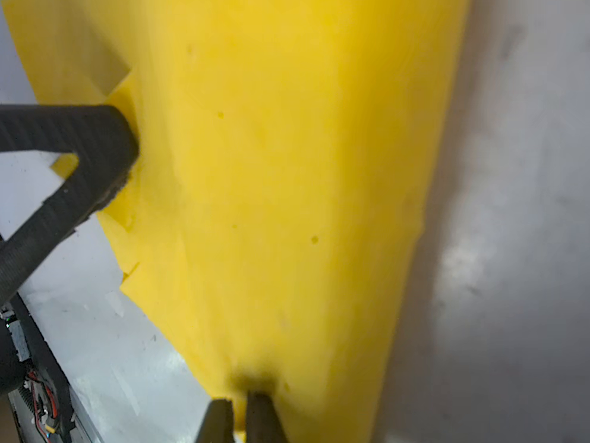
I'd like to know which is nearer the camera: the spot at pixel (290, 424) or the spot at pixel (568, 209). spot at pixel (568, 209)
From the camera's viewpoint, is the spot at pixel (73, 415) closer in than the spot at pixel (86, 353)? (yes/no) no
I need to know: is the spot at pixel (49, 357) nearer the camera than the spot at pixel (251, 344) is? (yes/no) no
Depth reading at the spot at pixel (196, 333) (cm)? 10.9
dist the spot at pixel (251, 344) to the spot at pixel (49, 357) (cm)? 30.0
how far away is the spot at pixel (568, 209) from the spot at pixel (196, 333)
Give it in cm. 8.8
